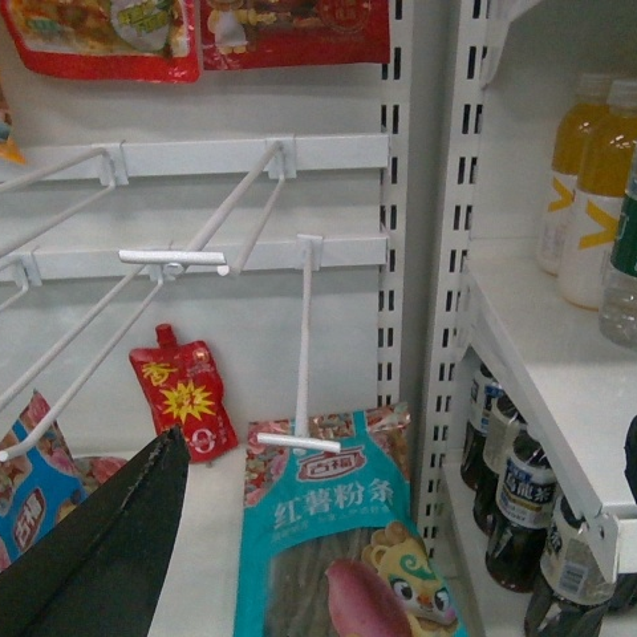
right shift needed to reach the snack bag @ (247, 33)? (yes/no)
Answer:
no
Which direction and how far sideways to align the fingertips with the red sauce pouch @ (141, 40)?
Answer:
left by 174 mm
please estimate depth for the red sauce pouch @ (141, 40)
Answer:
411 mm
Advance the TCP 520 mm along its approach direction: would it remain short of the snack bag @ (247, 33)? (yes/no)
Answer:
no
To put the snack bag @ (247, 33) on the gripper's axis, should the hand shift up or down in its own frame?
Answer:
up
